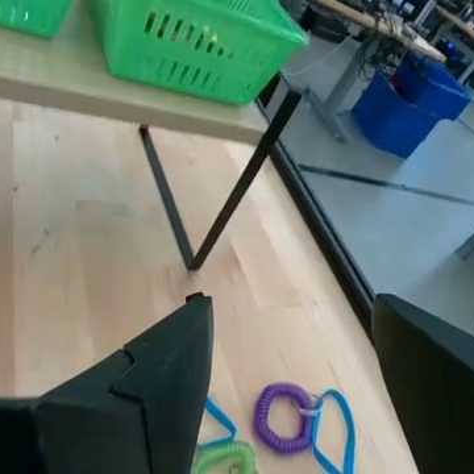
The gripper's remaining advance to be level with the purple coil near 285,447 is 121 millimeters.
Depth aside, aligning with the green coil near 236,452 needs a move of 20 millimeters left and 161 millimeters down.
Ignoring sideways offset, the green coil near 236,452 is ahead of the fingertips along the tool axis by 104 millimeters.
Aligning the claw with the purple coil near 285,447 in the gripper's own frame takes 12 millimeters right and 175 millimeters down.
